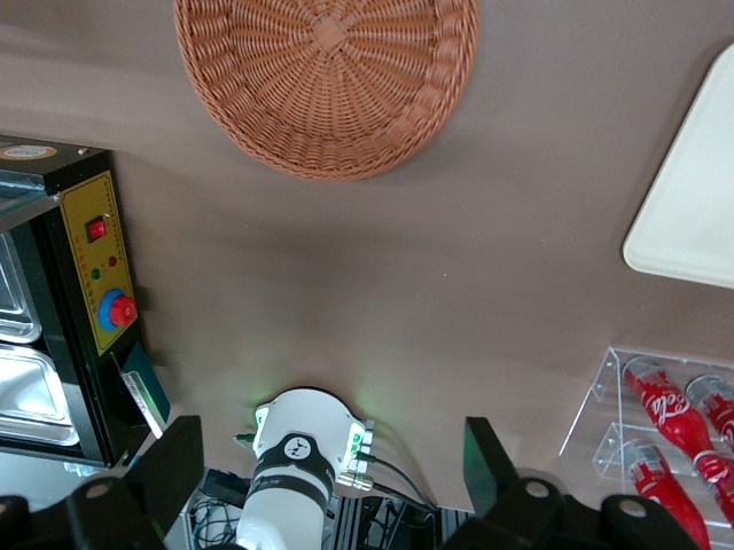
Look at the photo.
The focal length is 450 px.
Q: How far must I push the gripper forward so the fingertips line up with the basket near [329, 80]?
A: about 14.3 inches
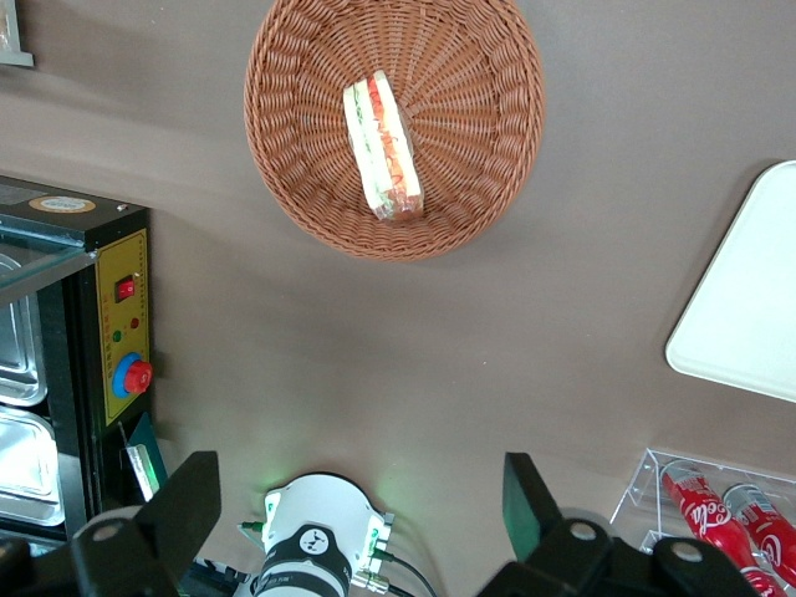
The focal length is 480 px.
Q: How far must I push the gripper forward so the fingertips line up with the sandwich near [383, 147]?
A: about 12.2 inches
